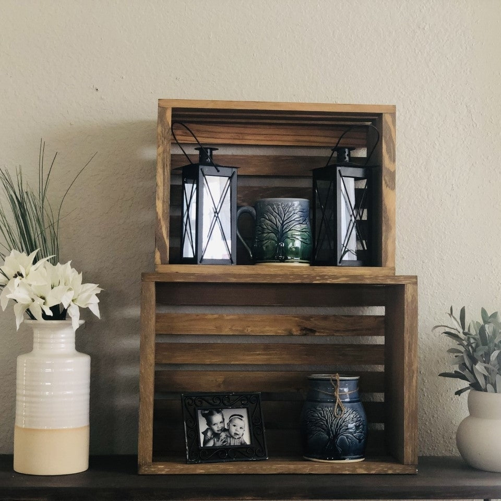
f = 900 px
[request] longest dimension the white ceramic vase at pixel (51, 403)
Answer in centimetres.
[reply] 24 cm
[request] Quick check: width of the blue ceramic jar at pixel (334, 420)? Answer in centimetres.
[reply] 11 cm
[request] Tell me the width of the white ceramic vase at pixel (51, 403) in the real world. Answer in centimetres.
[reply] 11 cm
[request] How wide must the gripper open to fit around the black metal lantern at pixel (207, 209)? Answer in centimetres.
[reply] 9 cm
[request] Across, is the wooden crate at pixel (276, 358) bigger than 30 cm? Reply YES or NO.
[reply] YES
[request] Where along the depth axis is the blue ceramic jar at pixel (334, 420), counting from the camera? Answer in centimetres.
[reply] 145 cm
[request] Which is larger when measured along its greatest length, the upper wooden crate at pixel (272, 166) or the black metal lantern at pixel (207, 209)?
[reply] the upper wooden crate
